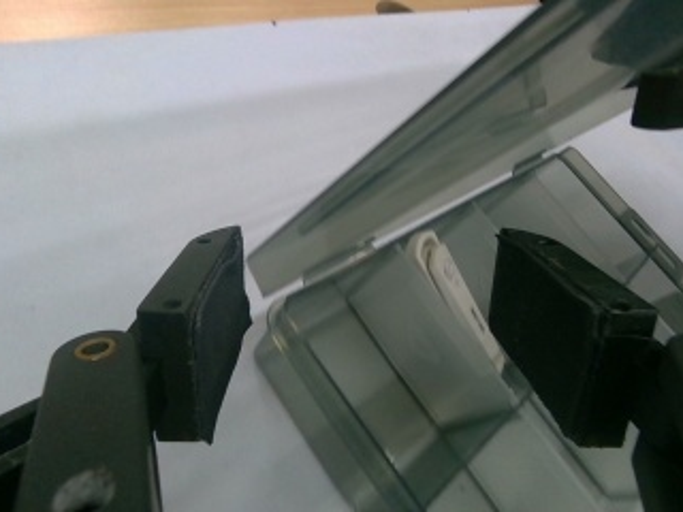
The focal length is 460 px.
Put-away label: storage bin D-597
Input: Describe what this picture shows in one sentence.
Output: Two black gripper fingers are spread apart above an open, see-through grey plastic box with compartments, which holds a small white object and sits on a white surface.
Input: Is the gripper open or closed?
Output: Open
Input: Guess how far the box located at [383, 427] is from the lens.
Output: About 17.1 cm
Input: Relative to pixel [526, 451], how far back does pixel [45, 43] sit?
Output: About 4.4 cm
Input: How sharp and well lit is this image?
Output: The image is somewhat soft and grainy, with dim but adequate lighting.
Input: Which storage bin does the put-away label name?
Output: D-597
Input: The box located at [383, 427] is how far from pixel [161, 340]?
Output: About 11.7 cm
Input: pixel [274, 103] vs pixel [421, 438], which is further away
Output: Pixel [274, 103]
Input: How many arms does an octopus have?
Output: An octopus has eight arms.
